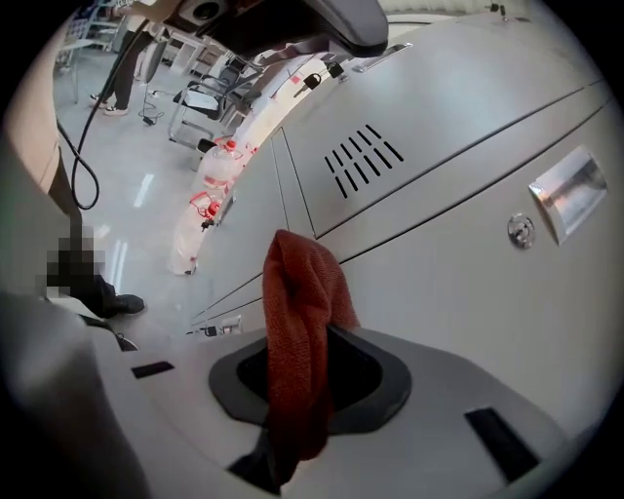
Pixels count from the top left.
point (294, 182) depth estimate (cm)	17.8
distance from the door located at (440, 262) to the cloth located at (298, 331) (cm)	9.7
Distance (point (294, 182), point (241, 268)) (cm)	16.8
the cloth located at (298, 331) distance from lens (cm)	8.0
